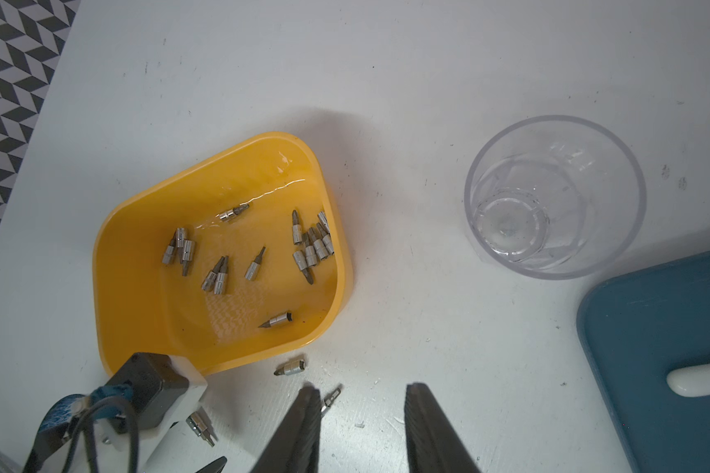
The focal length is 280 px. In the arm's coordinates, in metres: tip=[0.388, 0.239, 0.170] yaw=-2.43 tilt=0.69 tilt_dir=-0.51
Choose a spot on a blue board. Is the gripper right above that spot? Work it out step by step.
Blue board: pixel (650, 316)
Going straight down, the gripper lands at: (389, 328)
Offset right in the image ~ 0.183 m
Offset up in the image ~ 0.016 m
Image right, in the arm's axes = (cos(yaw), sin(yaw)) = (cos(-2.43), sin(-2.43)) = (-0.757, -0.653)
Image up, in the arm's axes = (-sin(yaw), cos(yaw)) = (0.653, -0.757)
Move = offset right * image right + offset up * image up = 0.183 * (-0.757, -0.653) + 0.016 * (0.653, -0.757) = (-0.128, -0.132) m
Goal = tip + move = (0.388, 0.239) + (-0.128, -0.132) = (0.260, 0.107) m
Length of the move = sqrt((-0.128)**2 + (-0.132)**2) = 0.184 m
Lined up (within 0.02 m)? 0.184 >= 0.02, so no
